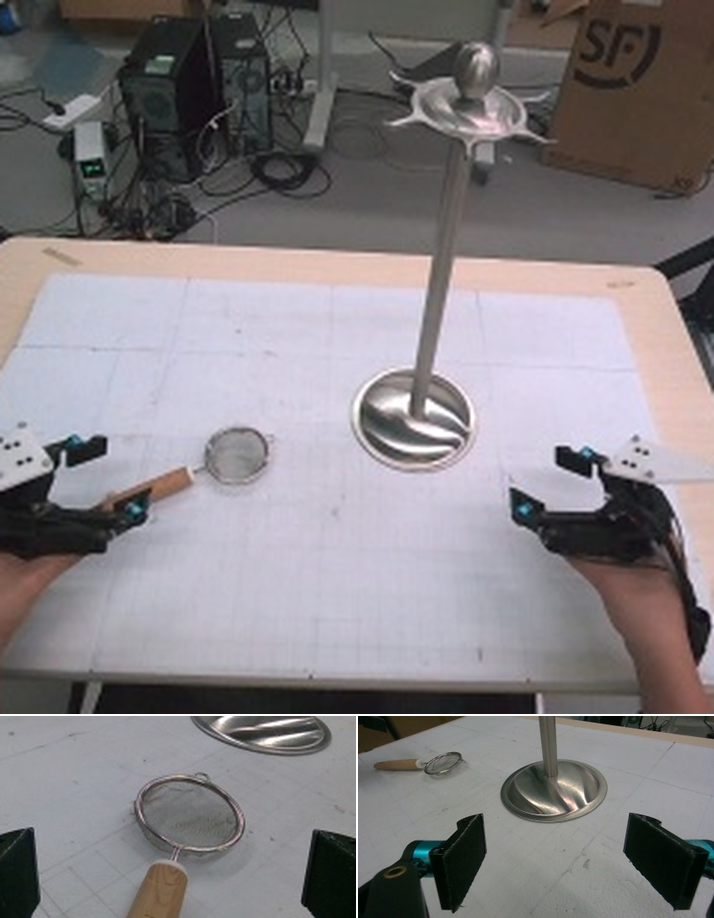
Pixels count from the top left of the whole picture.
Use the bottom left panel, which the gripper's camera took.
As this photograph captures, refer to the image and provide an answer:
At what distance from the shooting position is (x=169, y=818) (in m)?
0.236

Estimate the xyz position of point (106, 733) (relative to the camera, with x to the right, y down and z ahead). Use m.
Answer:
(-0.069, -0.080, 0.325)

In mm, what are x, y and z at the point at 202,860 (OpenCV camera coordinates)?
(14, 27, 209)

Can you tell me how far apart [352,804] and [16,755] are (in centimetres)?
27.5

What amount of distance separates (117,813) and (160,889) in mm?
82

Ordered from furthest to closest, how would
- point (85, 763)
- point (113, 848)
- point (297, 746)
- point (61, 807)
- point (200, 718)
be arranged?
point (200, 718) → point (297, 746) → point (85, 763) → point (61, 807) → point (113, 848)

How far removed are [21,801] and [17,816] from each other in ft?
0.057

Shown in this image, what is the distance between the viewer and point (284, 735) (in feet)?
1.175

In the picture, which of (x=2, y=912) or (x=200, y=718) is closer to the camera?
(x=2, y=912)

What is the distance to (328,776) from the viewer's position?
0.314 meters

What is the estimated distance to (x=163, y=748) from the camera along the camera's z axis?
31.7 centimetres

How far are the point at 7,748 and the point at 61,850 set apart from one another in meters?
0.139

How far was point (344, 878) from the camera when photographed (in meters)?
0.089

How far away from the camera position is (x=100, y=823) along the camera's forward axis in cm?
22.2

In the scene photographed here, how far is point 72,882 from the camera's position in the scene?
0.180 m

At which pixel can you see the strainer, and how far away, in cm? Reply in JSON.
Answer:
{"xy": [189, 816], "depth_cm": 24.1}

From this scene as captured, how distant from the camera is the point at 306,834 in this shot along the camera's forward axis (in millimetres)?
245

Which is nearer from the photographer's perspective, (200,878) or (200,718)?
(200,878)
